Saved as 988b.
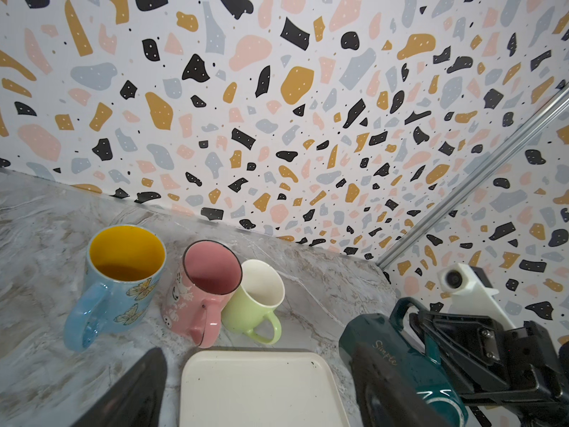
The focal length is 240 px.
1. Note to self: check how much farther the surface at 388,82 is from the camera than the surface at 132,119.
11.7 cm
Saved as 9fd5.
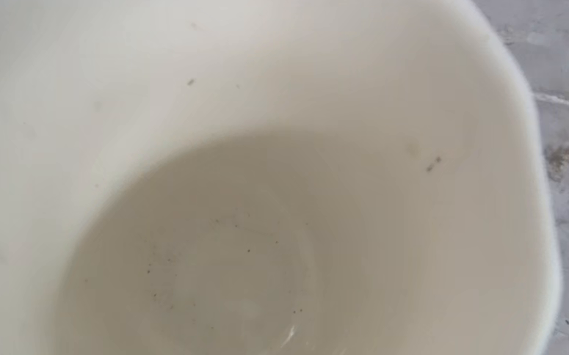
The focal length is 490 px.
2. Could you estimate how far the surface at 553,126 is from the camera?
30.2 cm
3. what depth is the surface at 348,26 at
8.1 cm
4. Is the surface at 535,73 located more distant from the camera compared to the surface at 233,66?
Yes
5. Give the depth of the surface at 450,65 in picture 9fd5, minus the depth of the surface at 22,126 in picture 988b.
-28.4 cm
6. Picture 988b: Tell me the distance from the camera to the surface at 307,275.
62.3 cm
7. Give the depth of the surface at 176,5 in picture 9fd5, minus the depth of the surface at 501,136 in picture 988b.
-63.8 cm
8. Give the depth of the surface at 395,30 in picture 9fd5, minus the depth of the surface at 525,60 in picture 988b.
-51.6 cm
